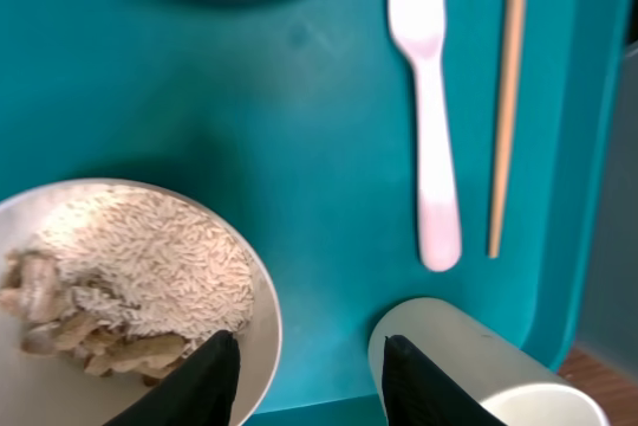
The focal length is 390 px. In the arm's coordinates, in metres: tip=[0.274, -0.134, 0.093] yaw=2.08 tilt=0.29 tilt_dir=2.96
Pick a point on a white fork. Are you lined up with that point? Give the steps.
White fork: at (443, 218)
Going straight down, the gripper lands at: (273, 239)
Offset right in the picture ≈ 0.084 m
Offset up in the picture ≈ 0.011 m
Picture right, in the arm's axes = (cos(yaw), sin(yaw)) = (cos(2.08), sin(2.08)) = (-0.487, 0.873)
Picture up, in the arm's axes = (-sin(yaw), cos(yaw)) = (-0.873, -0.487)
Move = offset right × picture right + offset up × picture up = 0.084 × (-0.487, 0.873) + 0.011 × (-0.873, -0.487) = (-0.051, 0.068) m
Target = tip + move = (0.274, -0.134) + (-0.051, 0.068) = (0.223, -0.066) m
Length of the move = √((-0.051)² + 0.068²) = 0.085 m
Lined up (within 0.02 m)? 0.085 ≥ 0.02, so no
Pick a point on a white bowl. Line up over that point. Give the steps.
White bowl: at (1, 388)
Going straight down, the gripper lands at: (273, 239)
Offset right in the picture ≈ -0.113 m
Offset up in the picture ≈ -0.050 m
Picture right, in the arm's axes = (cos(yaw), sin(yaw)) = (cos(2.08), sin(2.08)) = (-0.487, 0.873)
Picture up, in the arm's axes = (-sin(yaw), cos(yaw)) = (-0.873, -0.487)
Move = offset right × picture right + offset up × picture up = -0.113 × (-0.487, 0.873) + (-0.050) × (-0.873, -0.487) = (0.099, -0.074) m
Target = tip + move = (0.274, -0.134) + (0.099, -0.074) = (0.373, -0.208) m
Length of the move = √(0.099² + (-0.074)²) = 0.124 m
Lined up before the move (within 0.02 m)? 0.124 ≥ 0.02, so no
